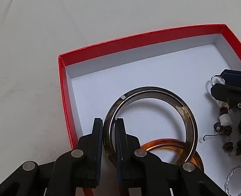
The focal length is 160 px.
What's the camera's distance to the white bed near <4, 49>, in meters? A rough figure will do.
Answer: I'd estimate 0.17 m.
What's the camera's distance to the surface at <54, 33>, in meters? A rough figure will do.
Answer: I'd estimate 0.18 m.
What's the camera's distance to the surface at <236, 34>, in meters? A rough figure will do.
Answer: I'd estimate 0.20 m.
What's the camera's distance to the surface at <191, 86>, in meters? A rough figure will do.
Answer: I'd estimate 0.15 m.
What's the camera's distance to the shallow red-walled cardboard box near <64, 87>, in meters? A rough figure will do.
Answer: I'd estimate 0.12 m.
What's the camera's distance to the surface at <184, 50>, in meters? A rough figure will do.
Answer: I'd estimate 0.17 m.
